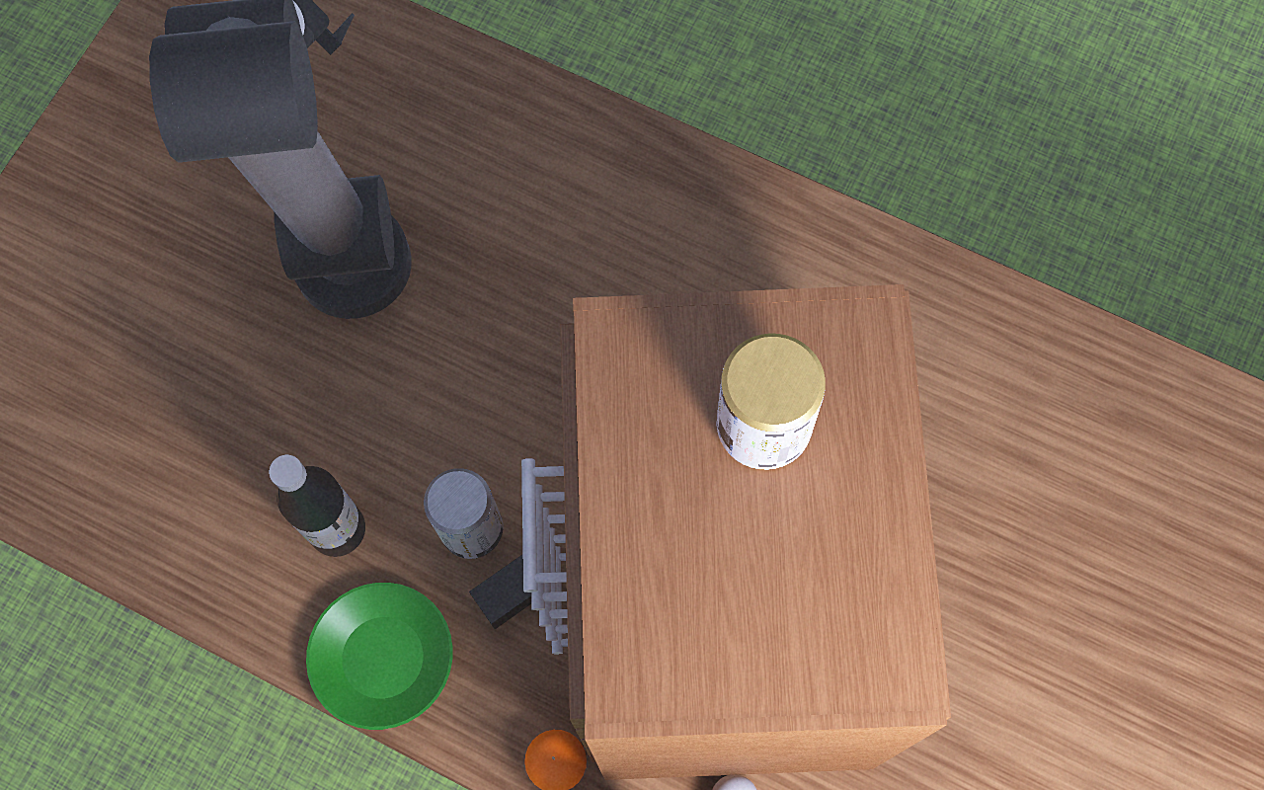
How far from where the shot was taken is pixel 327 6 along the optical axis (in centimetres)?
180.7

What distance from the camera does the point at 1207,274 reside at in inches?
94.38

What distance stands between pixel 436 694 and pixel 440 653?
0.140 feet

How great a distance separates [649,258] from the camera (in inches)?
66.98

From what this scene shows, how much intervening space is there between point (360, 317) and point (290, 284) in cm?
9.0

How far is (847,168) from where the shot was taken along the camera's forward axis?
2.464 m

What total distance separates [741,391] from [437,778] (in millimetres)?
1267

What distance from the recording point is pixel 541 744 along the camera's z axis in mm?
1492

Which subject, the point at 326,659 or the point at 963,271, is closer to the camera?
the point at 326,659

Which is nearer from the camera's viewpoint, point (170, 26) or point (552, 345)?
point (170, 26)

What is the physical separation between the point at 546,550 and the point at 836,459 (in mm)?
316

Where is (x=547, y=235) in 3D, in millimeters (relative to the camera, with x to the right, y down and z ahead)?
(-94, -177, 1712)

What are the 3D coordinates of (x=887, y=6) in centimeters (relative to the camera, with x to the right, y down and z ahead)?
(42.2, -64.2, 255.3)

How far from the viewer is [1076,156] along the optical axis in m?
2.463

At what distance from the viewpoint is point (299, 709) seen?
7.273 feet

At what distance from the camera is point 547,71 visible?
5.824ft

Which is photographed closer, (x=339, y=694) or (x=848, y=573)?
(x=848, y=573)
